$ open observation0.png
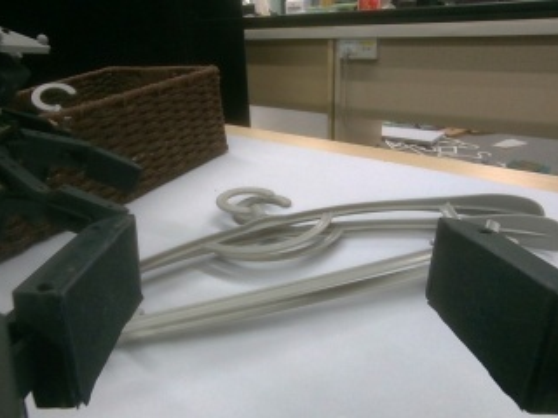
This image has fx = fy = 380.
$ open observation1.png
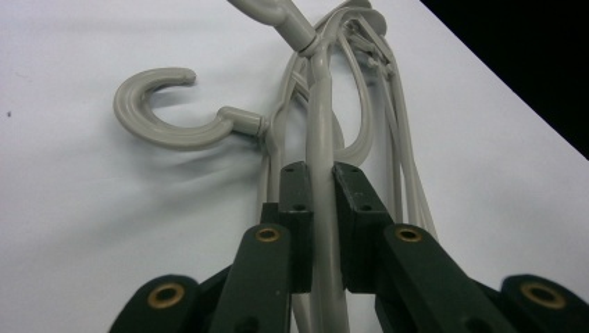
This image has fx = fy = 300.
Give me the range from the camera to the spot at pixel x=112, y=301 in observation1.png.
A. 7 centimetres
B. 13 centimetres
B
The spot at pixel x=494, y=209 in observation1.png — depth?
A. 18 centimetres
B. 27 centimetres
B
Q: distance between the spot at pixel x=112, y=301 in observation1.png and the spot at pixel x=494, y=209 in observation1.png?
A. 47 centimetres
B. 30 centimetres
B
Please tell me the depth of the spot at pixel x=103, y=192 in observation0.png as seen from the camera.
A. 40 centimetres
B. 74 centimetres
A
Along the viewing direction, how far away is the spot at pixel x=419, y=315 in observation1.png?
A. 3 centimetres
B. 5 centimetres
B
